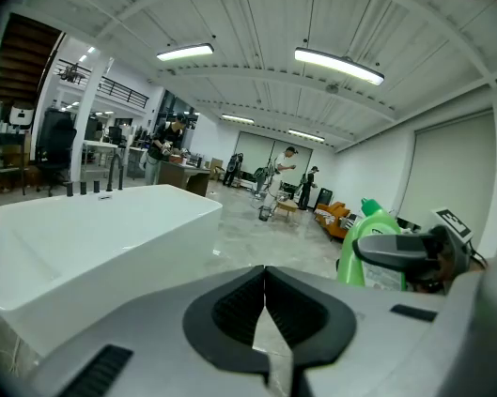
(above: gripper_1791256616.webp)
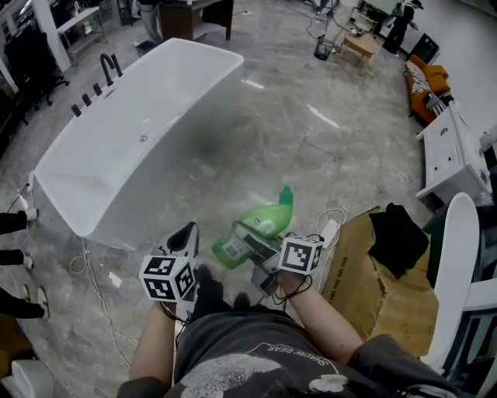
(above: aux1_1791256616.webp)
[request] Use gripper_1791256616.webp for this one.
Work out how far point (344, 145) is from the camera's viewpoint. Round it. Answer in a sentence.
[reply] The depth is 4.2 meters.
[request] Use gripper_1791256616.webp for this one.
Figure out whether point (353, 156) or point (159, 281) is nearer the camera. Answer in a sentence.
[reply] It's point (159, 281).
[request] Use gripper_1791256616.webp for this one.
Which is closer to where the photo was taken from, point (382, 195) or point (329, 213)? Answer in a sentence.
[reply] Point (382, 195) is closer.
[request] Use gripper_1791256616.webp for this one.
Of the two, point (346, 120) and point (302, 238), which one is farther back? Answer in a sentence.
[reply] My answer is point (346, 120).
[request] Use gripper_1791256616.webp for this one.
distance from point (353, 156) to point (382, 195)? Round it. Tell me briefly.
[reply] Estimated: 2.2 meters.
